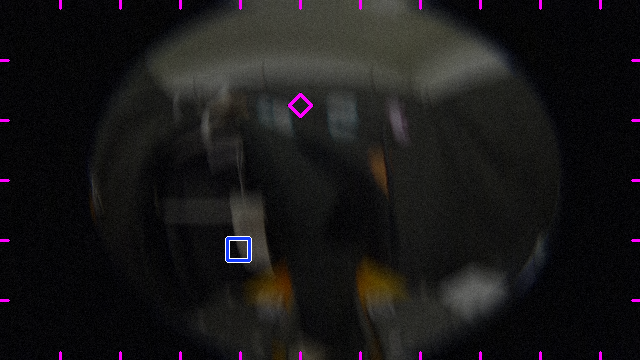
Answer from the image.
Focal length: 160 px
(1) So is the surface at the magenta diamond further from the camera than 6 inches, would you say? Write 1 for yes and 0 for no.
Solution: 1
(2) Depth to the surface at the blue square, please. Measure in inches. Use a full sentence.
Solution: Measured from the camera, the surface at the blue square is 7.1 inches away.
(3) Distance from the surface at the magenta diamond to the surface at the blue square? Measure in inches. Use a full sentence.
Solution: Measured in 3D, the distance from the surface at the blue square to the surface at the magenta diamond is 11.2 inches.
